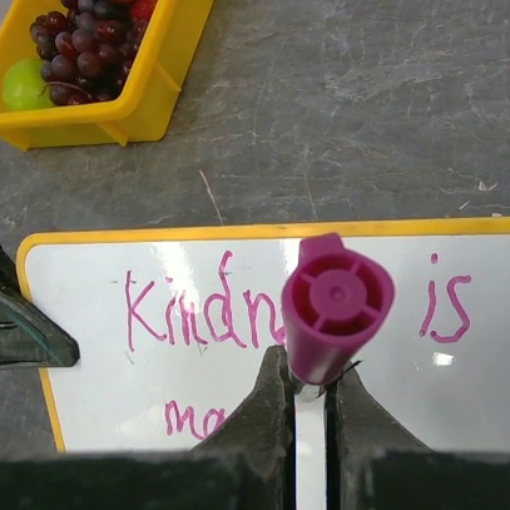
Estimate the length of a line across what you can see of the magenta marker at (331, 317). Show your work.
True size ~ 1.3 cm
Endpoints: (286, 284), (366, 342)
Apparent size = sqrt((366 - 286)**2 + (342 - 284)**2) = 99 px
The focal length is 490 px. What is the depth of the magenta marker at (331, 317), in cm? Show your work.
Depth = focal length * true size / apparent size = 490 * 1.3 / 99 = 6.4 cm
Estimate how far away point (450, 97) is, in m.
0.360
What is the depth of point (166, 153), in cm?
45.5
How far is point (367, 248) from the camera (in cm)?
18.3
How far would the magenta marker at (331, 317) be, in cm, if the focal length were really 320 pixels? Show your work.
Depth = focal length * true size / apparent size = 320 * 1.3 / 99 = 4.2 cm
